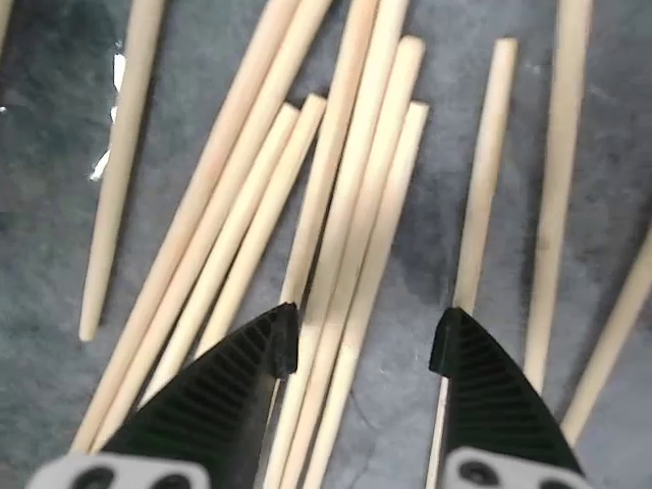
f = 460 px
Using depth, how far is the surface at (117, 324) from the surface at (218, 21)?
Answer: Looks like 3.4 inches.
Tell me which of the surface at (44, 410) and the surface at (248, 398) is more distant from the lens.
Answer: The surface at (44, 410) lies farther out.
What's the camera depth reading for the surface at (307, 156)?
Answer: It's about 4.4 inches away.
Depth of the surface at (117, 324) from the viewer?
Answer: About 5.2 inches from the camera.
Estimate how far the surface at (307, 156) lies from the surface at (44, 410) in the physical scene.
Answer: approx 4.8 inches
